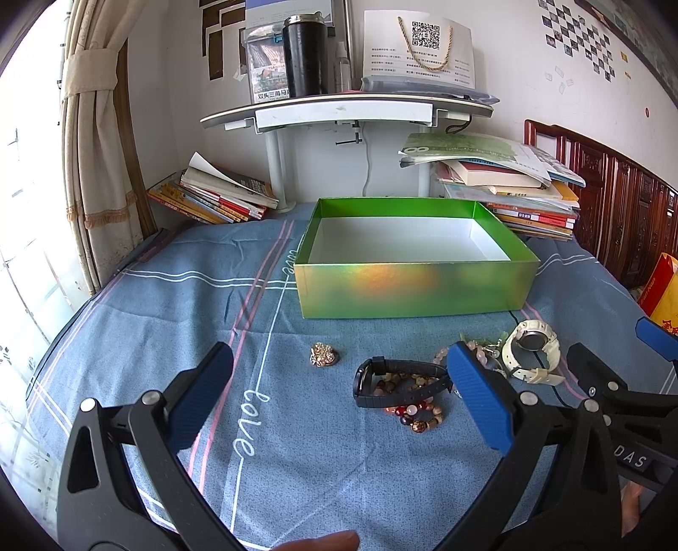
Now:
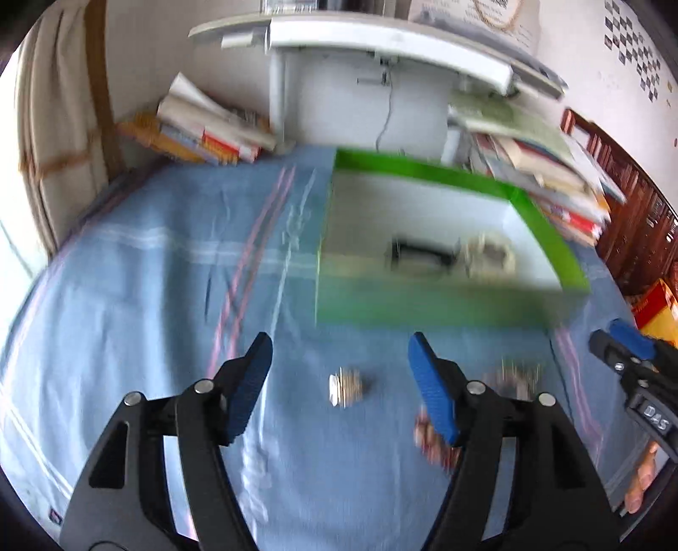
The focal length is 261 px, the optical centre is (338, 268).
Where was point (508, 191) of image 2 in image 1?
[469, 207]
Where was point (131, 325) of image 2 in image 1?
[168, 330]
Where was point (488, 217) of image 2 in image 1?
[453, 232]
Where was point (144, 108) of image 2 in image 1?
[169, 180]
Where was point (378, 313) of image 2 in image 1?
[344, 302]
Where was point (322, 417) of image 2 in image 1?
[303, 378]
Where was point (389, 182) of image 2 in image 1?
[363, 220]
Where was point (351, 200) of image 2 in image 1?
[335, 237]
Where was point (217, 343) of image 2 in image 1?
[232, 336]
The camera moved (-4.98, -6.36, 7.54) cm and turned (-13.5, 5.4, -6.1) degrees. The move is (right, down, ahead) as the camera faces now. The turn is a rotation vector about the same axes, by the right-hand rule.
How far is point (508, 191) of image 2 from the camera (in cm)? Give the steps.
Match in image 1: (469, 207)
Lens distortion: too large to triangulate
Depth by eye ≈ 31.0 cm
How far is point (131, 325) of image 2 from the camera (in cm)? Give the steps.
Match in image 1: (168, 330)
Lens distortion: too large to triangulate
Depth by eye ≈ 18.6 cm
